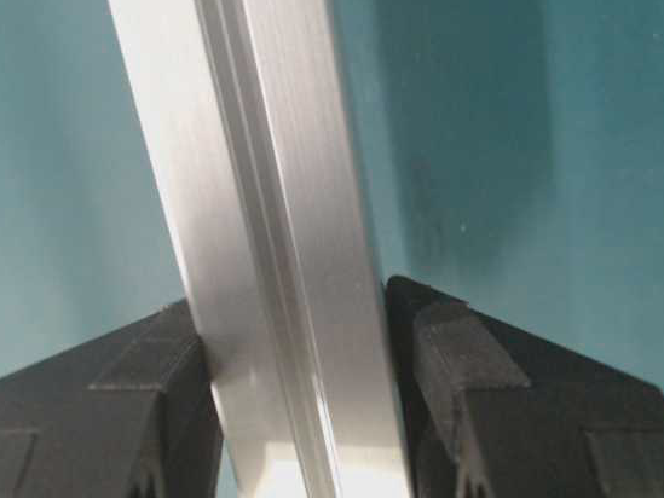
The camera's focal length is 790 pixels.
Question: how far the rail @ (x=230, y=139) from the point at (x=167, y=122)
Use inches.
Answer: 0.4 in.

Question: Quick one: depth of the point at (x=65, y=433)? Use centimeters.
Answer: 8.1 cm.

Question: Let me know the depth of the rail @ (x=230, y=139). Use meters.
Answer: 0.118 m.

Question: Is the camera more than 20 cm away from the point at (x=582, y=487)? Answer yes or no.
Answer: No.

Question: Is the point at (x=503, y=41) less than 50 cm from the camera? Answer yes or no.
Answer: Yes.

